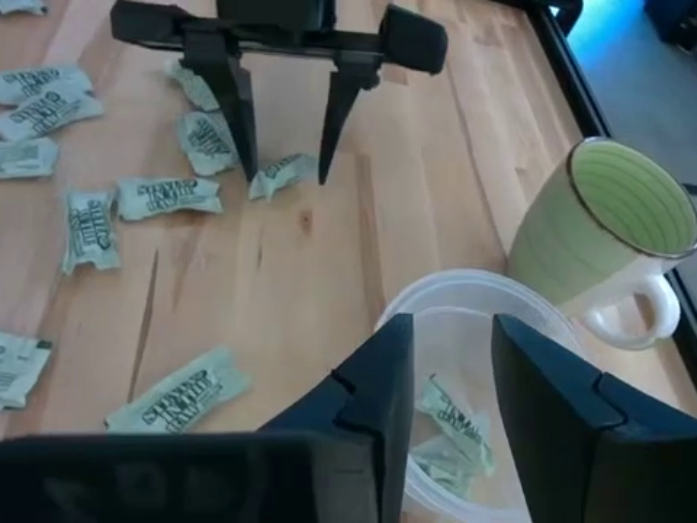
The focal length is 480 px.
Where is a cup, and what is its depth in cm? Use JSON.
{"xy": [642, 227], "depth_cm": 29.8}
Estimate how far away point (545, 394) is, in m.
0.078
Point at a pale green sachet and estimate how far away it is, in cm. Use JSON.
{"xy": [209, 382], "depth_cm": 22.9}
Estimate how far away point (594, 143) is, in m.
0.280
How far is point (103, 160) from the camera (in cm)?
28.4
